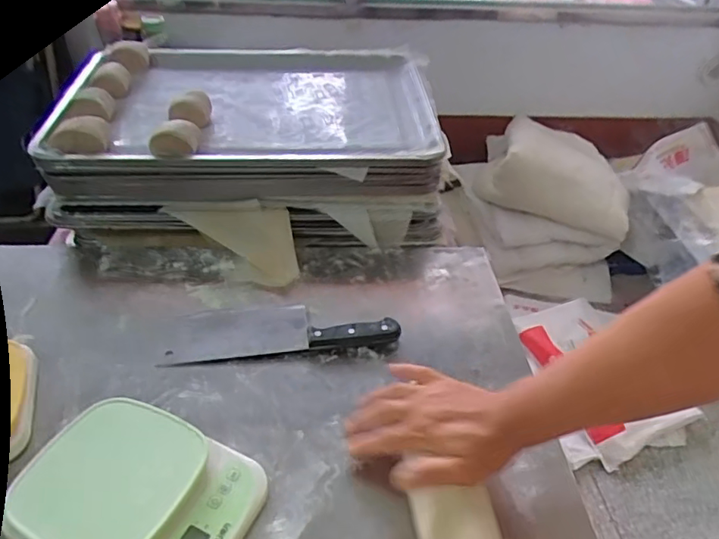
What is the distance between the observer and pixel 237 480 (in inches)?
19.75

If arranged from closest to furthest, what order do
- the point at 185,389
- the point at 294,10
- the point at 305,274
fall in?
the point at 185,389, the point at 305,274, the point at 294,10

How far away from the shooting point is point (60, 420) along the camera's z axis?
55.6cm

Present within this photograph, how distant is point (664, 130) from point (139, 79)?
1.846 metres

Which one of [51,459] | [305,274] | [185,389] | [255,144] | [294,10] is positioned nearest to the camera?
[51,459]

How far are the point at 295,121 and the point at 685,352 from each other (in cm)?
66.7

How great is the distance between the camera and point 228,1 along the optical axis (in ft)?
6.852

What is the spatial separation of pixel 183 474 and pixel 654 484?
122.8 centimetres

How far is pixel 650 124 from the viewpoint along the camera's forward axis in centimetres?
217.8

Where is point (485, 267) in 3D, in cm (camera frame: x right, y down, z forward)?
(18.0, -0.3, 78.3)

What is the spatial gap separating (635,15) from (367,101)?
160.4cm

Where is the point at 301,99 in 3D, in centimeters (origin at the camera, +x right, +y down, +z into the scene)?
(-9.9, -29.2, 93.8)

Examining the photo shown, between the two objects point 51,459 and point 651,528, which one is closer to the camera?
point 51,459

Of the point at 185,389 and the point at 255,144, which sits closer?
the point at 185,389

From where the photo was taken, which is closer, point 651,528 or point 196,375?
point 196,375

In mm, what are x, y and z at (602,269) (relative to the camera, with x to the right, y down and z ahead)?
(838, -1, 1882)

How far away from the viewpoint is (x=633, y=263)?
1891 mm

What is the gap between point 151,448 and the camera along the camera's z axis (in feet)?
1.666

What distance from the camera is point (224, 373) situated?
0.611m

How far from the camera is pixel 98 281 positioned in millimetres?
725

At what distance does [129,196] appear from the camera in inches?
31.91

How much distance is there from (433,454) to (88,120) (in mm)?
682

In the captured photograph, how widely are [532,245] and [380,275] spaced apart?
119.7 cm
